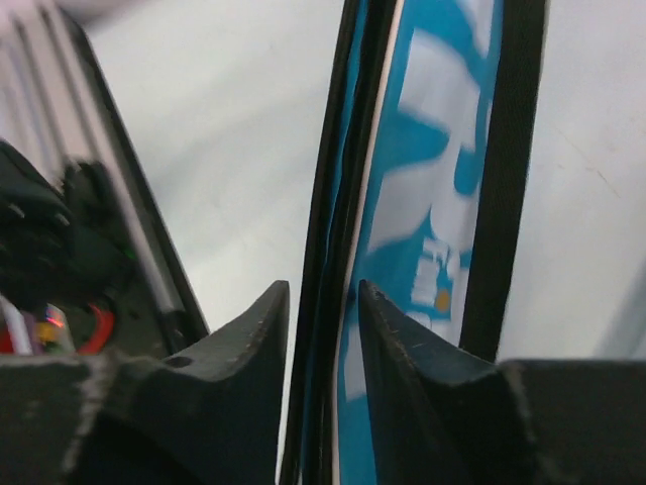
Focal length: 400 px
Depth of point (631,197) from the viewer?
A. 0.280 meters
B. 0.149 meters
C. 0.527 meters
A
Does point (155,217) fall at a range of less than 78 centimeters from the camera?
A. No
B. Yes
B
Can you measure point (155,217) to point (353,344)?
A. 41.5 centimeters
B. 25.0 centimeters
B
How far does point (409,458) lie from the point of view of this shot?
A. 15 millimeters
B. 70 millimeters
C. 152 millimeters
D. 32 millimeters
B
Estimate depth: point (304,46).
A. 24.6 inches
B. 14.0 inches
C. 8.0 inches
B
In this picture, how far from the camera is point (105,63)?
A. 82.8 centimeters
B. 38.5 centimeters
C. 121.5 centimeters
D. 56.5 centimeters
B
